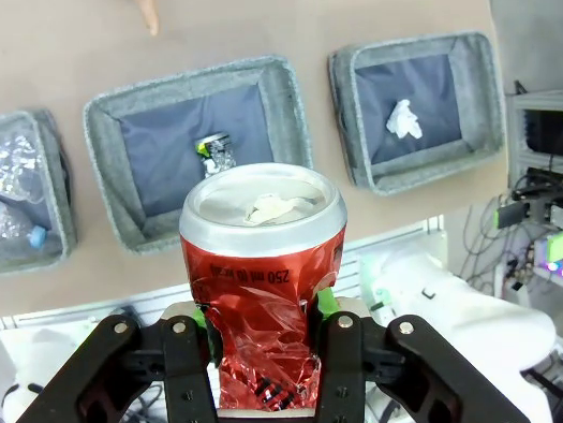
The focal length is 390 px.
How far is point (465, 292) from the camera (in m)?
0.62
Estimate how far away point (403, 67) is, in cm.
60.8
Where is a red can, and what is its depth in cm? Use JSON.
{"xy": [262, 224], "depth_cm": 11.2}
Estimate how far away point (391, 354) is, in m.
0.10
